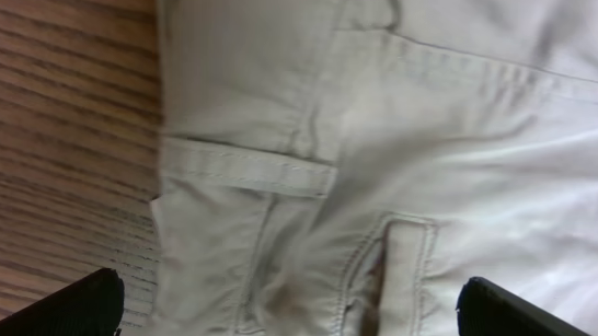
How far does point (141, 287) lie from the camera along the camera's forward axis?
154 mm

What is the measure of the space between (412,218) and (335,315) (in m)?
0.056

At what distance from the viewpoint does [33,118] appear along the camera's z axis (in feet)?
0.429

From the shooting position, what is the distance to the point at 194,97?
13.4cm

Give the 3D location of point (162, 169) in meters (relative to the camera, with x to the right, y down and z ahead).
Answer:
(-0.054, 0.000, 0.141)

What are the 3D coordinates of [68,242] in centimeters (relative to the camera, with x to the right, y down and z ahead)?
(-9.5, 3.1, 14.5)

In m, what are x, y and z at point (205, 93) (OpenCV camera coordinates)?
(-0.035, -0.028, 0.134)

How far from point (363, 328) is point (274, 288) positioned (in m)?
0.046

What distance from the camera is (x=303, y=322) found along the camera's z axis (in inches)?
6.34

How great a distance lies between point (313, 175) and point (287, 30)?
0.188ft

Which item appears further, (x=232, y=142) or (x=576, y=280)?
(x=576, y=280)

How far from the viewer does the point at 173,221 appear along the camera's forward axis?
14.6 cm

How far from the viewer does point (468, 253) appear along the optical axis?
0.162 m

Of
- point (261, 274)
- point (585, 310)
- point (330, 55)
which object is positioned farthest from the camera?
point (585, 310)

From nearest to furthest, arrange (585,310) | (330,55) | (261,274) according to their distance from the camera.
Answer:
(330,55) < (261,274) < (585,310)

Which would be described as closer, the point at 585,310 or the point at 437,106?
the point at 437,106

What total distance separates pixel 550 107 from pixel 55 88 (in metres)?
0.197

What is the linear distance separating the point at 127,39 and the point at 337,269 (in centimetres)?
12.4

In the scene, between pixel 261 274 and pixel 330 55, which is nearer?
pixel 330 55

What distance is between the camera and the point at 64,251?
14.6 centimetres

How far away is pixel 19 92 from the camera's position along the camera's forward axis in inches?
5.03

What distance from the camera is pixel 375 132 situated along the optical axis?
14.6 cm

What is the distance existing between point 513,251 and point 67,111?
0.653ft
